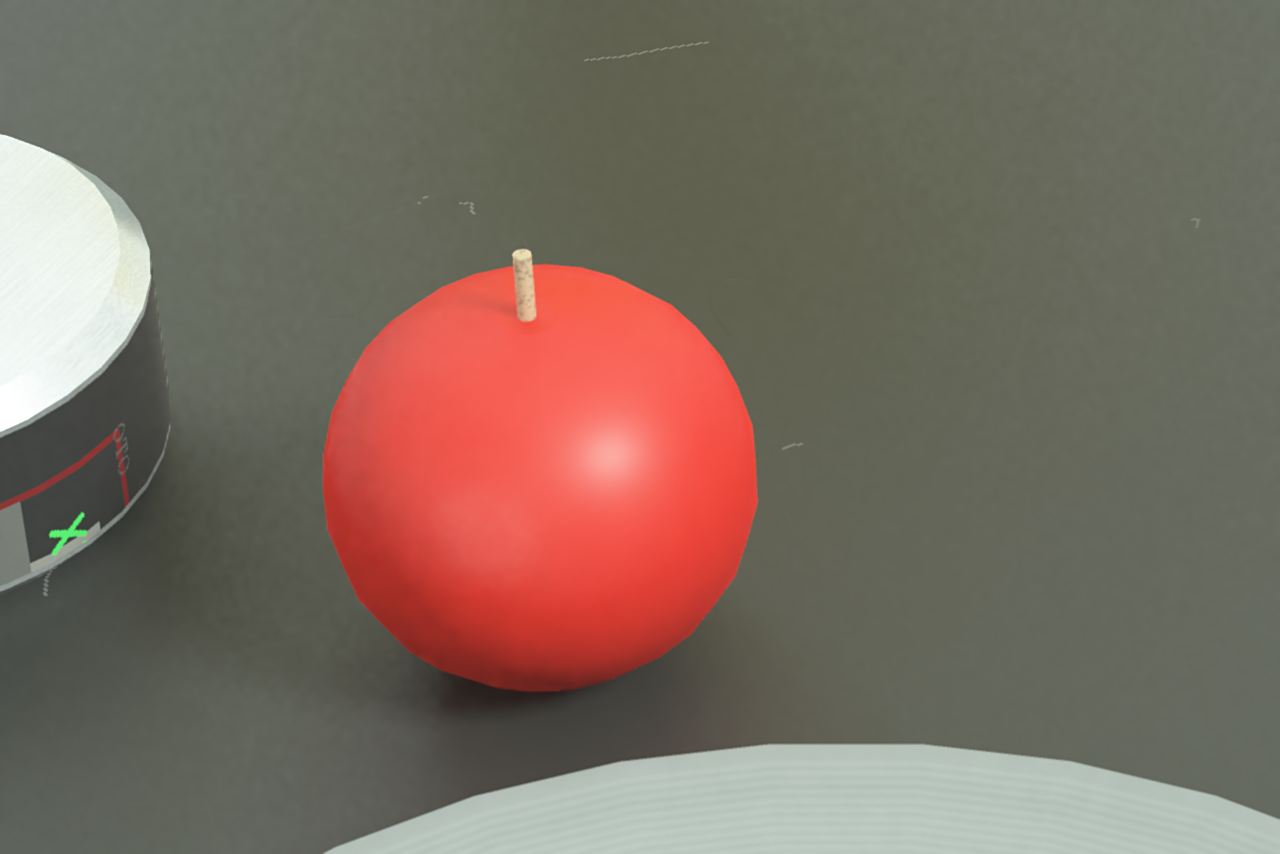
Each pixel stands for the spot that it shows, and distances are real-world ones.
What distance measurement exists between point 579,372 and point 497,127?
151 mm

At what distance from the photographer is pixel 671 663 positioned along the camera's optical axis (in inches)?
27.77

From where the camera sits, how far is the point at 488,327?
678 mm

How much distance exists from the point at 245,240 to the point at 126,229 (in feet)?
0.19

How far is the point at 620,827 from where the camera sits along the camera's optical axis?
2.136 ft

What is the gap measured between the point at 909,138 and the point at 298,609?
146mm

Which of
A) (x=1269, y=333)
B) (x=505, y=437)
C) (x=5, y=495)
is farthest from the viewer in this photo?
(x=1269, y=333)

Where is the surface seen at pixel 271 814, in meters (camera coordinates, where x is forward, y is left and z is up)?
(0.684, 0.050, -0.053)

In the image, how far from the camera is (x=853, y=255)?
78.2 cm

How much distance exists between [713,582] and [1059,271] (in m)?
0.12

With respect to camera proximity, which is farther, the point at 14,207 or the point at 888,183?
the point at 888,183

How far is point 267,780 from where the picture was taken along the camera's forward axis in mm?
690

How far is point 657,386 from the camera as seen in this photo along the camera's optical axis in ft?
2.21

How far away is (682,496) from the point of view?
673mm

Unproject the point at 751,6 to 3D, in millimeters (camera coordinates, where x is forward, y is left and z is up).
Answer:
(840, -19, 70)

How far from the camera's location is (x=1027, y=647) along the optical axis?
704mm

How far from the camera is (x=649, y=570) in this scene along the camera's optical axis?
0.67 m

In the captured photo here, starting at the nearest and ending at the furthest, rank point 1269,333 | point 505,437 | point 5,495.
point 505,437, point 5,495, point 1269,333

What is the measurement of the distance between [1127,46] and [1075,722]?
17.0 centimetres

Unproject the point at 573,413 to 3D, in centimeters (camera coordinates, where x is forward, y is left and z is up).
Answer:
(66.8, 0.9, 0.2)

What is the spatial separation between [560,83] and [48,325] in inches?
5.32

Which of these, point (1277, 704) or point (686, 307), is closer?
point (1277, 704)
